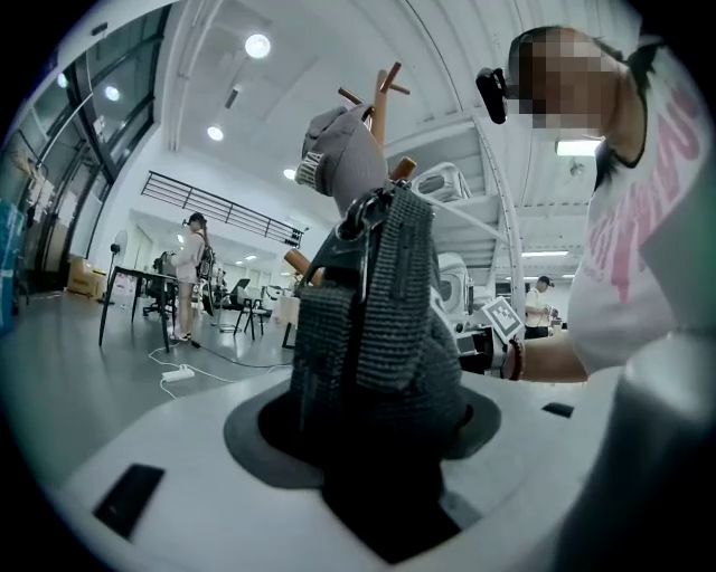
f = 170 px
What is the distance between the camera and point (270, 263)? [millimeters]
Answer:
Approximately 5561 millimeters.
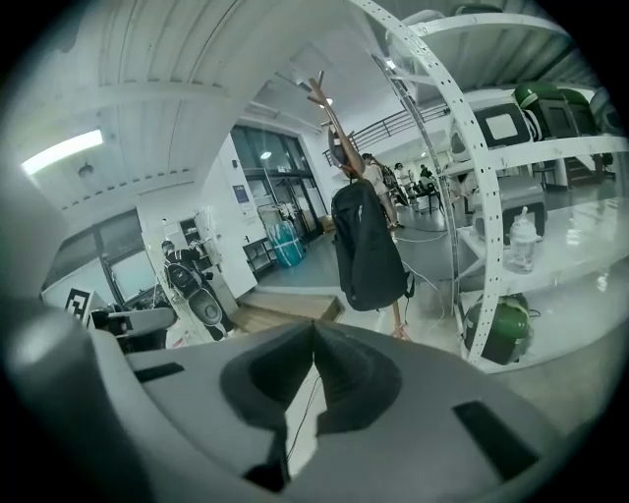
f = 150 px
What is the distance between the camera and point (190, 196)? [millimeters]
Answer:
Approximately 2275 millimeters.
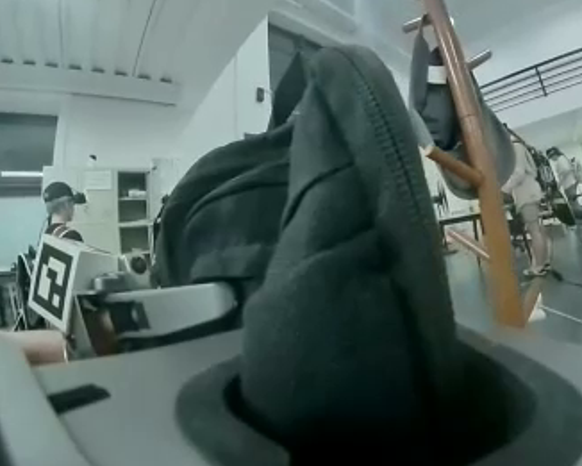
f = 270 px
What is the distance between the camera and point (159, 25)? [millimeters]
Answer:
Approximately 1854 millimeters.
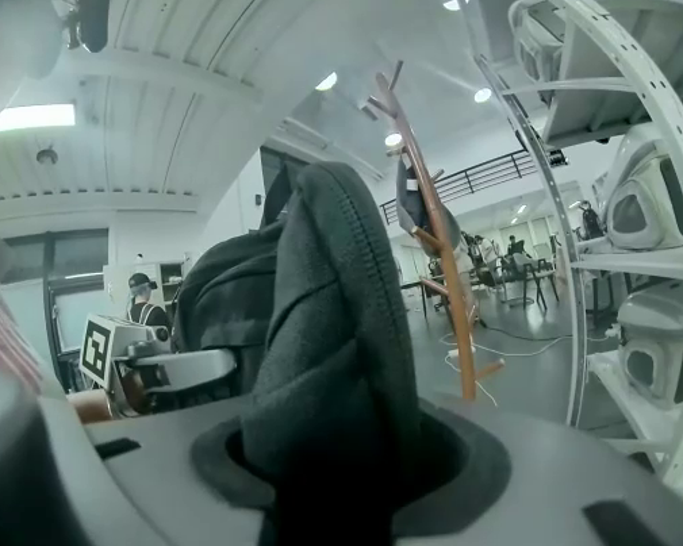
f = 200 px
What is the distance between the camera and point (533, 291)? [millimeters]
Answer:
Approximately 2532 millimeters.
